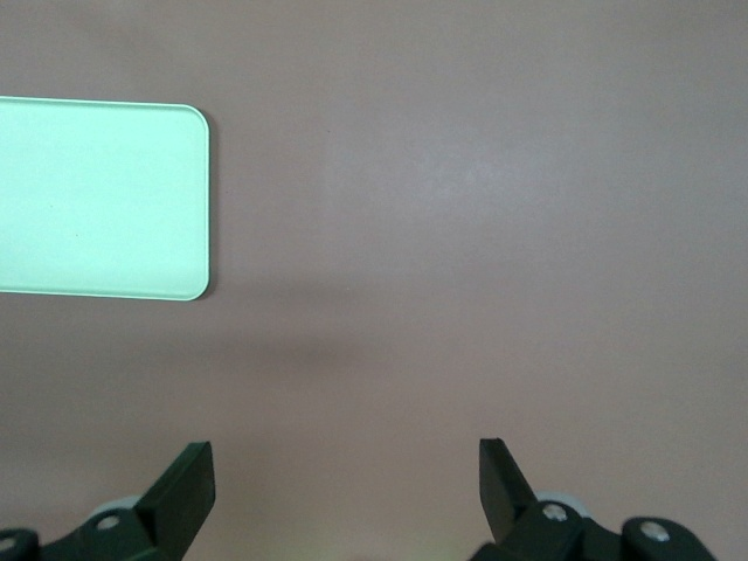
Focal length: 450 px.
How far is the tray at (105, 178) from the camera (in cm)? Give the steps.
True span ≈ 26.8 cm
Edge pixels: (104, 102), (104, 296)
Span in pixels = 296 − 102 = 194 px
Distance from the camera = focal length × true span / span in pixels = 450 × 26.8 / 194 = 62.2 cm
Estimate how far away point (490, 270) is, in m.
0.63
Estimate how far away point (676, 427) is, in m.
0.65
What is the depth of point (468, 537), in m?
0.68
